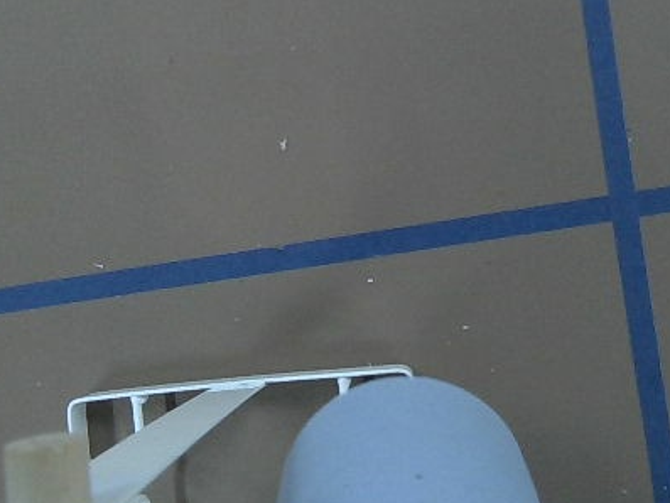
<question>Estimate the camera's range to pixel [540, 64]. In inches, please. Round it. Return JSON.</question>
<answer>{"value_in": 12}</answer>
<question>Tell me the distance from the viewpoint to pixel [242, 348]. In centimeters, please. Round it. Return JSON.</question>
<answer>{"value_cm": 32}</answer>
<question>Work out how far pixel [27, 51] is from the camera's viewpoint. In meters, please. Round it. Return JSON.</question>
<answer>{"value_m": 0.33}</answer>
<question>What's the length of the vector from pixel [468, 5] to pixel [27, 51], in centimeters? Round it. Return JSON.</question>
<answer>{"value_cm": 18}</answer>
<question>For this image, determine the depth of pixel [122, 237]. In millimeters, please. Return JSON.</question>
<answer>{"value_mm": 322}</answer>
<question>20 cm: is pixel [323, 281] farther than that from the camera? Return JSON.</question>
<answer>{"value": true}</answer>
